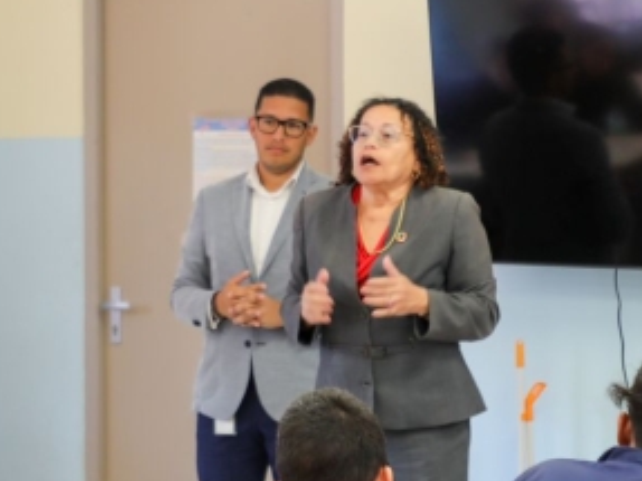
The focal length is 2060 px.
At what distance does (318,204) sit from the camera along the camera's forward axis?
533 centimetres

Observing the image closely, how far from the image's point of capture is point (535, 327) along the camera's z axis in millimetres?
6621

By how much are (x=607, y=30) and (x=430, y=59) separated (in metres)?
0.74

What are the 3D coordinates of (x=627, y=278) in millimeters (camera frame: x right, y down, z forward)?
(956, 119, 6413)

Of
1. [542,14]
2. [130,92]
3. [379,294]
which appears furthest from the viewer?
[130,92]

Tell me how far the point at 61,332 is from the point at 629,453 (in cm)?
440

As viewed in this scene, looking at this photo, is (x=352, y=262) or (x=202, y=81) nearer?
(x=352, y=262)

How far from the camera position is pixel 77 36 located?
7.60 metres

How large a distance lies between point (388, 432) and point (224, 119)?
2406 mm

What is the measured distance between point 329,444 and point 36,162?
4885 millimetres

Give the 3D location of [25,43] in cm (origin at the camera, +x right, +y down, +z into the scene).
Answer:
(-111, -74, 775)

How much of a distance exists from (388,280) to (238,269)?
96 centimetres

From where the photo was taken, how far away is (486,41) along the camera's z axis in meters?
6.41

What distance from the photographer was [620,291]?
21.1 ft

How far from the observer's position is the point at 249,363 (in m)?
5.70

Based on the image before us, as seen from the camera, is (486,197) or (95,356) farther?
(95,356)

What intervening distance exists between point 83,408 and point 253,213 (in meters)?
2.01

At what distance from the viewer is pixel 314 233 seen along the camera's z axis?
17.4ft

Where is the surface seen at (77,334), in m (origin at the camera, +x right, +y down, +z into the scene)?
(-0.91, 0.35, 7.68)

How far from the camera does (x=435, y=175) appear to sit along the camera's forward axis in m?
5.34

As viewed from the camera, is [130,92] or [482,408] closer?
[482,408]

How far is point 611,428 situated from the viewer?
6.47 metres

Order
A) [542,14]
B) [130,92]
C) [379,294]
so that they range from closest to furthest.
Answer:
[379,294] < [542,14] < [130,92]
